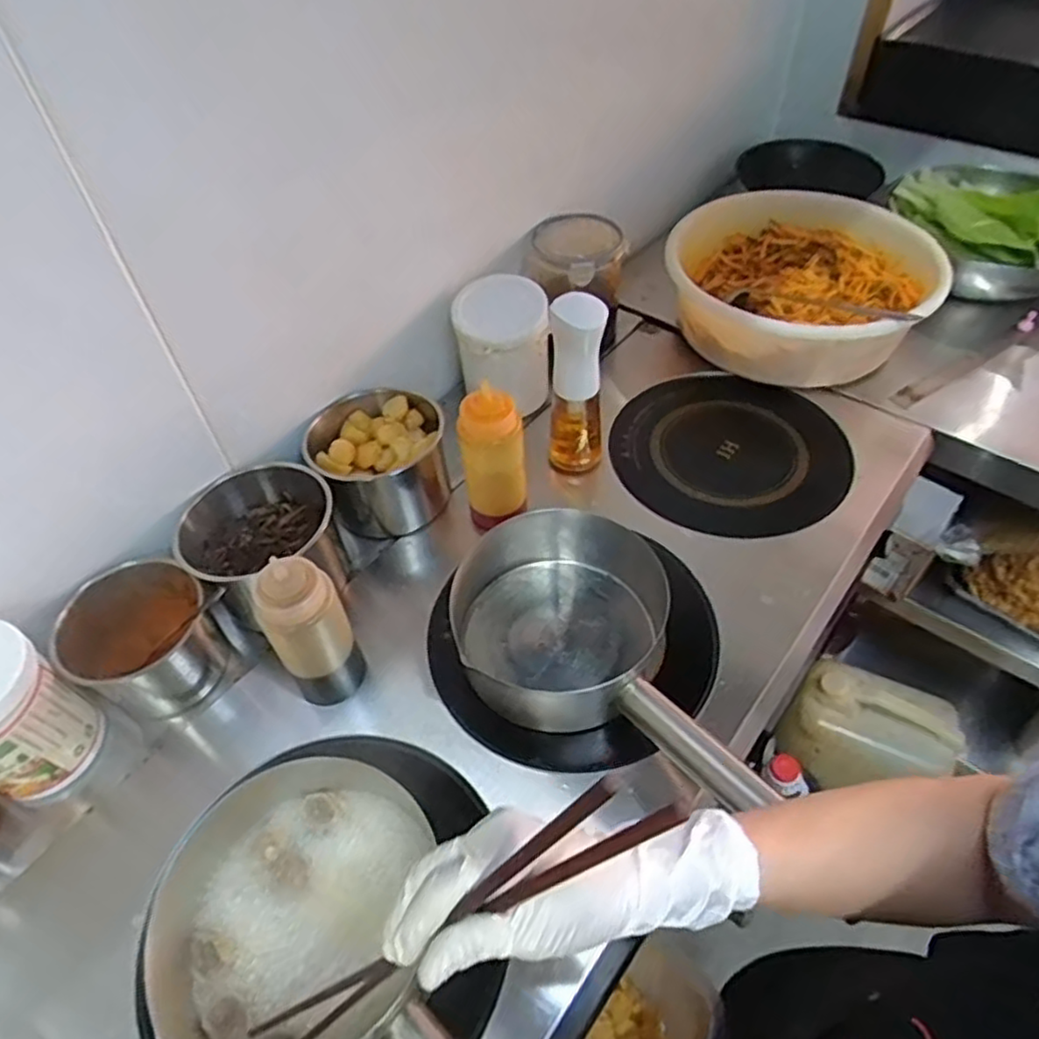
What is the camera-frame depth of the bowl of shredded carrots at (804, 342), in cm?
104.2
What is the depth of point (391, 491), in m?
0.782
